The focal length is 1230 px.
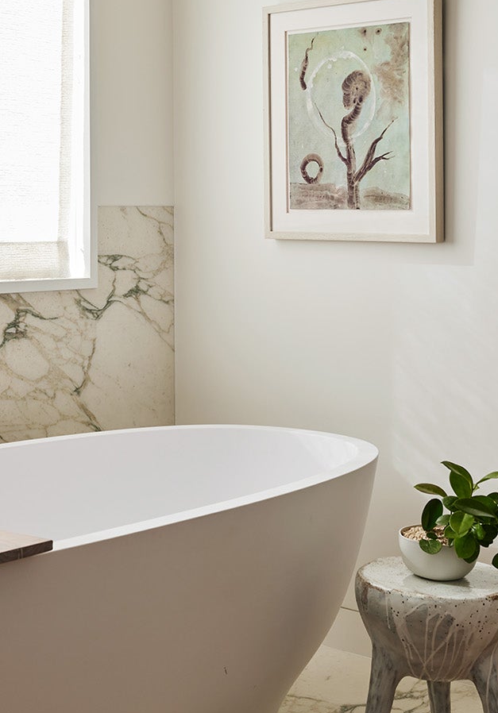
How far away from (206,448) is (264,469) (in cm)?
16

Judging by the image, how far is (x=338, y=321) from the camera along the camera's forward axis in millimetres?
3259

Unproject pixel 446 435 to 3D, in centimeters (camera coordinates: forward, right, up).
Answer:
(304, 49, -19)

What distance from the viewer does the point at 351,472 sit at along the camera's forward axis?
97.6 inches

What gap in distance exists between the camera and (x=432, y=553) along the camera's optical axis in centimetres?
230

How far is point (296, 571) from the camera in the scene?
7.74 feet

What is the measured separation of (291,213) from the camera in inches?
130

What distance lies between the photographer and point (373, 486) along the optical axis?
3060 millimetres

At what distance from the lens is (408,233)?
3.04 m

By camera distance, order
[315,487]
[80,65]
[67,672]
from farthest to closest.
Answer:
[80,65] > [315,487] > [67,672]

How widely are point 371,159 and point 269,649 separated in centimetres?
132

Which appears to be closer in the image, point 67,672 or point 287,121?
point 67,672

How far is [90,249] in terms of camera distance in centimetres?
337

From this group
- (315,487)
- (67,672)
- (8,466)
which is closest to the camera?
(67,672)

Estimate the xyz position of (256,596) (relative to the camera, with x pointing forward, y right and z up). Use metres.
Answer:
(2.28, 0.01, -0.44)

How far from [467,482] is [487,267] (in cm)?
79

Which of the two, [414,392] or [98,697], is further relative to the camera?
[414,392]

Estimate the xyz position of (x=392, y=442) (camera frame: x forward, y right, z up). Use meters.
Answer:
(3.16, 0.37, -0.22)

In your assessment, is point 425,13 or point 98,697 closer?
point 98,697

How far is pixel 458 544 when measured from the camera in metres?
2.24

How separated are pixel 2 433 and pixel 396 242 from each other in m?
1.12

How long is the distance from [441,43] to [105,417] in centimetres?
136

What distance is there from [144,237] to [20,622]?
5.99 feet
